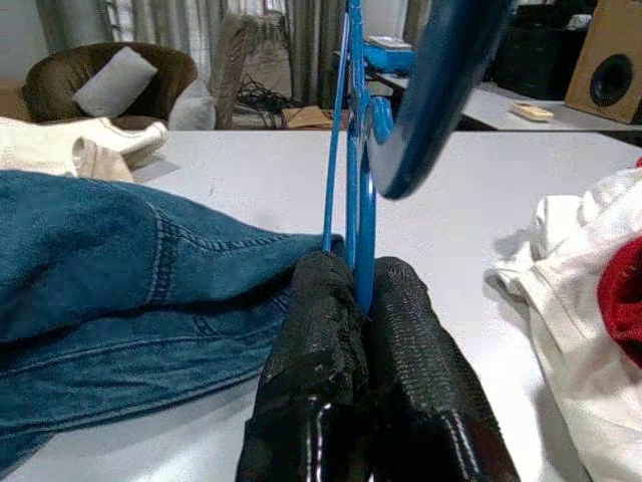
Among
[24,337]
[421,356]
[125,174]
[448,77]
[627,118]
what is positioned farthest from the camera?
[627,118]

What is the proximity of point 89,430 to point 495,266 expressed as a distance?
0.294 meters

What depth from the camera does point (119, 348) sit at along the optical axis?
20.8 centimetres

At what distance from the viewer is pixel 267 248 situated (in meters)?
0.255

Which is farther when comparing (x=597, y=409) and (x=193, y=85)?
(x=193, y=85)

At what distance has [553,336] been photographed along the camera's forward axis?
0.261 m

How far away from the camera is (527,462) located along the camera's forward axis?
197mm

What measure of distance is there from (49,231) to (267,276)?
11.7cm

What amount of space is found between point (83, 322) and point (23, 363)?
0.098ft

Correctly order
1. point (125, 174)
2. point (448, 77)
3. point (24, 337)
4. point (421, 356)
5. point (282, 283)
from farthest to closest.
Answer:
point (125, 174)
point (282, 283)
point (24, 337)
point (421, 356)
point (448, 77)

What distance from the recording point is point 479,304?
0.297 metres

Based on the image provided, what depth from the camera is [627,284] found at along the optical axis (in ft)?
0.754

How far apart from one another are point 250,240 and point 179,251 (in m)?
0.046

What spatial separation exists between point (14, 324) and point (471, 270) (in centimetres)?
30.6

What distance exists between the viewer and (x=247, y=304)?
249 millimetres

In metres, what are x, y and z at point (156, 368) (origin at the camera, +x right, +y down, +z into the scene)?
(-0.086, 0.068, 0.211)

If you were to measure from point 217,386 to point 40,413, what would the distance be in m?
0.083

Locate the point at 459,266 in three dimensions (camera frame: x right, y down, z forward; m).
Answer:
(0.117, 0.024, 0.339)

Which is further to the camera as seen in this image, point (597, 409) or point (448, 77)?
point (597, 409)

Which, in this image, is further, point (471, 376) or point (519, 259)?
point (519, 259)

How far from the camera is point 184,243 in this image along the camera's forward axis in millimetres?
223

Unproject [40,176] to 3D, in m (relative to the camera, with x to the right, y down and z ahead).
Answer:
(-0.144, -0.032, 0.206)

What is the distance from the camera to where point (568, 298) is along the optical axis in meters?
0.273
